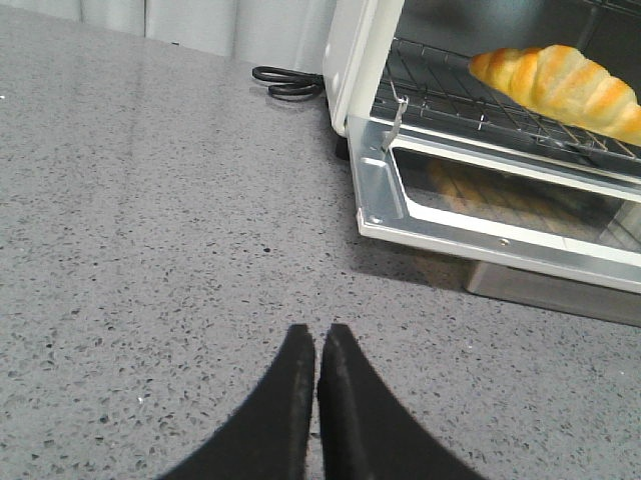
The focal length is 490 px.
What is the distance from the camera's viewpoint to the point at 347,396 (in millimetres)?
79

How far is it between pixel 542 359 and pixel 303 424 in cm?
21.3

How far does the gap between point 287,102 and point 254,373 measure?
0.372 m

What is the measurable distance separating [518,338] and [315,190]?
0.167 meters

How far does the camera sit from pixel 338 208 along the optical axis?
341 millimetres

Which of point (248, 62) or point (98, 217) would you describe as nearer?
point (98, 217)

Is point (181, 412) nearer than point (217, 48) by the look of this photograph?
Yes

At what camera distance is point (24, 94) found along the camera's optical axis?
38.2cm

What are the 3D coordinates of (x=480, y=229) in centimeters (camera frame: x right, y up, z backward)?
(9.2, -0.7, -28.4)

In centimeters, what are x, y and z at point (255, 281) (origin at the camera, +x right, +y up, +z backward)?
(-3.3, -3.3, -25.1)

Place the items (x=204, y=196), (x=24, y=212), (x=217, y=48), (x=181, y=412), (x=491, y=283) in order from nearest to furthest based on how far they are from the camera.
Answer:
1. (x=181, y=412)
2. (x=24, y=212)
3. (x=491, y=283)
4. (x=204, y=196)
5. (x=217, y=48)

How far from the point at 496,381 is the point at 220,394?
0.127 m

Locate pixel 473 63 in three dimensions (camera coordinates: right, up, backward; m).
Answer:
(0.135, 0.137, -0.439)

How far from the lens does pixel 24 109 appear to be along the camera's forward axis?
1.180 feet

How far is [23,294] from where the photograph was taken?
0.684ft

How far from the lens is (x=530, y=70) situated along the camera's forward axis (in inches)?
15.23

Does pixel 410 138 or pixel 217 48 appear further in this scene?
pixel 217 48

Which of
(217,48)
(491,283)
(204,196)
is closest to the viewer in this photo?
(491,283)

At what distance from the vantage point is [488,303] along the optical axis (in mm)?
283

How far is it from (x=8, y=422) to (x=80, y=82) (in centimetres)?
34.6

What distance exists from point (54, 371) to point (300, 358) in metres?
0.131

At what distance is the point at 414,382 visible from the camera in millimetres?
218

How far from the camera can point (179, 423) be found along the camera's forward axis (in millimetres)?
175
